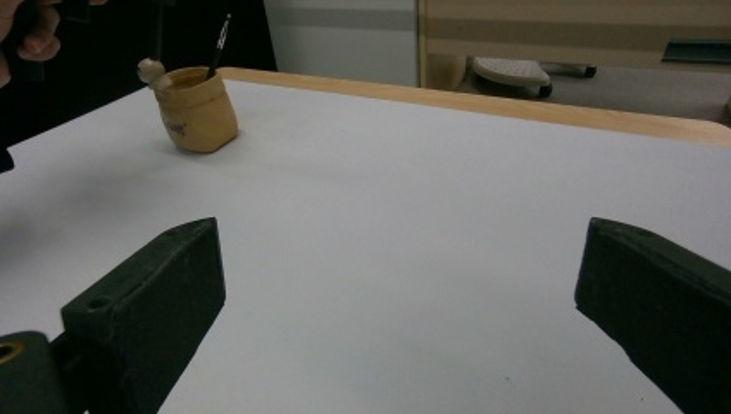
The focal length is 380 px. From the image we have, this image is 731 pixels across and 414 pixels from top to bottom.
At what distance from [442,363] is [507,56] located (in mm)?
1418

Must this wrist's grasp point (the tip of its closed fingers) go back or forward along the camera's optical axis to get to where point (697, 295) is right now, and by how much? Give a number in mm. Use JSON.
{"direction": "back", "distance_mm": 48}

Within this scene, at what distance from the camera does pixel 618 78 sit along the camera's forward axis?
1.87 meters

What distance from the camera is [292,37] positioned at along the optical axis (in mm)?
1676

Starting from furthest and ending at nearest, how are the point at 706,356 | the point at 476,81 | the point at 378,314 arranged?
the point at 476,81 → the point at 378,314 → the point at 706,356

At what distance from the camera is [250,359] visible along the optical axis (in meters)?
0.23

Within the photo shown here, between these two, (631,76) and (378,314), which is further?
(631,76)

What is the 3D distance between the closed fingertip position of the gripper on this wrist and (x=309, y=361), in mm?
144

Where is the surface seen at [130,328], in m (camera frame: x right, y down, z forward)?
(-0.038, 0.020, 0.060)

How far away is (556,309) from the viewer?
0.23 metres

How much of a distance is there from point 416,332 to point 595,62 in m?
1.39

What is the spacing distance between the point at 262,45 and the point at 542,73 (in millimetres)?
1276

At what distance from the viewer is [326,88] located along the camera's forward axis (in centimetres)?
59.9

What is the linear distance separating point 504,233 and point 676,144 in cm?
21.4

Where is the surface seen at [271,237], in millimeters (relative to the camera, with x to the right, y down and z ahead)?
(-77, 26, 309)

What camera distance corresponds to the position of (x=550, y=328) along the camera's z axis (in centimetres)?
22.0

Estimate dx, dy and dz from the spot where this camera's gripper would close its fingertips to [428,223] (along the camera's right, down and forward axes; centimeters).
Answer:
(4.2, 0.7, 18.9)

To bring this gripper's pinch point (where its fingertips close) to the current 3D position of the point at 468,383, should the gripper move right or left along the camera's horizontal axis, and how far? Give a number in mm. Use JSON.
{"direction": "right", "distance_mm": 47}

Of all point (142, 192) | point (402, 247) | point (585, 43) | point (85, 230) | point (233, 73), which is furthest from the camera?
point (585, 43)

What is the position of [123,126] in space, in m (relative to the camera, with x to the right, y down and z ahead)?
(-0.335, -0.110, 0.516)

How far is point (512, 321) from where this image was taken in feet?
0.74

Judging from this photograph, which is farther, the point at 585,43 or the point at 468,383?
the point at 585,43

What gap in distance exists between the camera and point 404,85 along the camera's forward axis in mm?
1602

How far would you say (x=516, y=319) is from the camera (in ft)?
0.74

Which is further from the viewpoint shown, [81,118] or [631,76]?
[631,76]

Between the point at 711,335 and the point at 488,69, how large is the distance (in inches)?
77.80

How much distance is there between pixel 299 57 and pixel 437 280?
1682 millimetres
